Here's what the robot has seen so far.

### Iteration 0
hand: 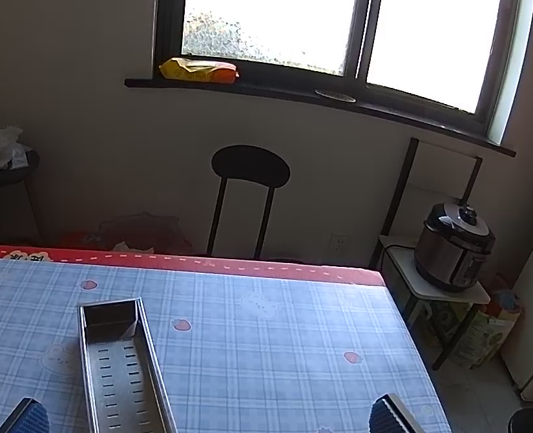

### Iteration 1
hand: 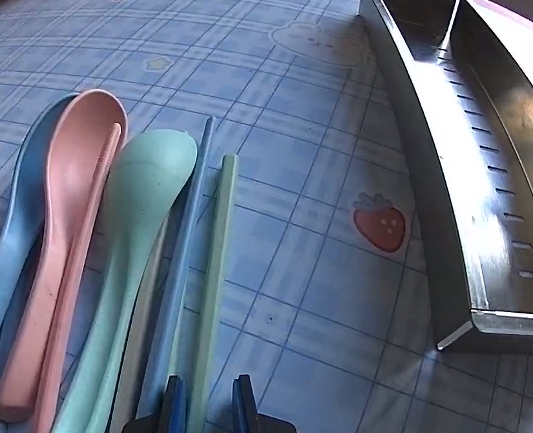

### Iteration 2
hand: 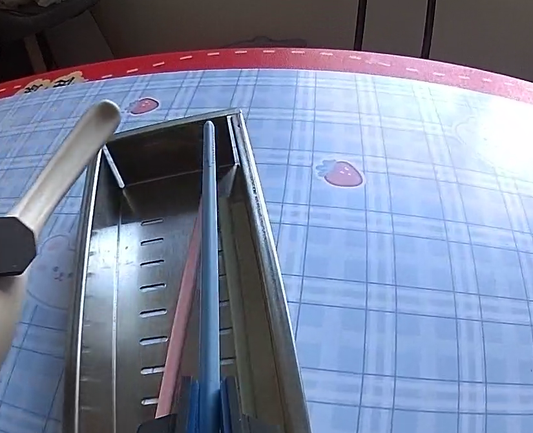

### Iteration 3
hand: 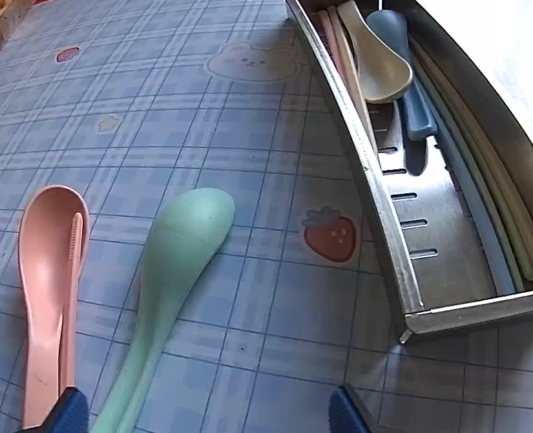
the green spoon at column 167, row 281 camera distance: 6.5 inches
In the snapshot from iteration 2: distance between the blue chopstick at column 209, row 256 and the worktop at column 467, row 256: 6.3 inches
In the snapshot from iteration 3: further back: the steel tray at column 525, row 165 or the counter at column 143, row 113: the counter
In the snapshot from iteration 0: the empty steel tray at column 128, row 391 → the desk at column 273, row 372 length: 8.1 inches
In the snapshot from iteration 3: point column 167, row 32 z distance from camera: 12.5 inches
